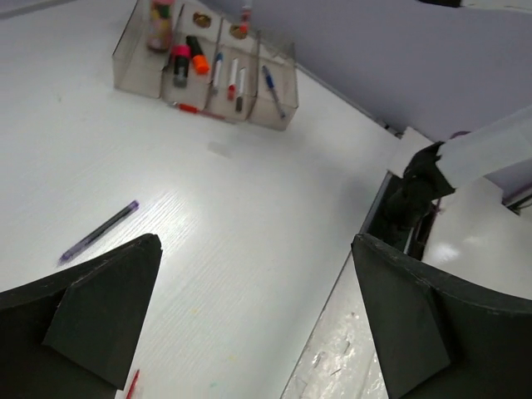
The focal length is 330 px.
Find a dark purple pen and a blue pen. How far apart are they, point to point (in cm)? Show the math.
Dark purple pen: at (78, 248), depth ≈ 38.8 cm
Blue pen: at (270, 85), depth ≈ 68.3 cm
Offset in the image plane ≈ 38.3 cm
Depth offset = 68.3 − 38.8 = 29.5 cm
Straight-line distance = √(offset in the image plane² + depth offset²) = √(38.3² + 29.5²) = 48.3 cm
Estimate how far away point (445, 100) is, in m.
0.701
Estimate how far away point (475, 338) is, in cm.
6.3
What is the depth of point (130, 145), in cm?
49.2
